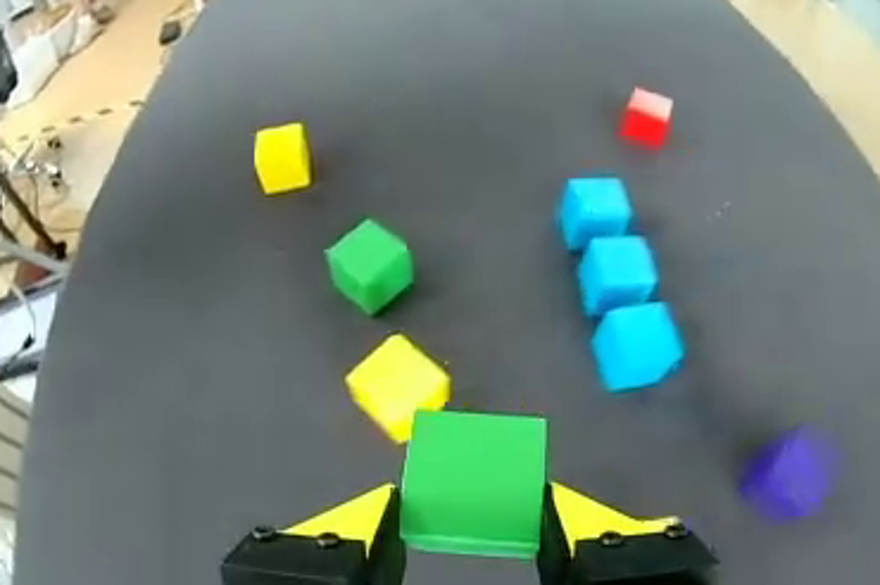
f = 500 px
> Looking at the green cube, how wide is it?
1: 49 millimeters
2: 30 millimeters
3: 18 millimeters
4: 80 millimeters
2: 30 millimeters
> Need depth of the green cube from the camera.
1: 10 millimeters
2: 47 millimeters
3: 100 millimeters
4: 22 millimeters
3: 100 millimeters
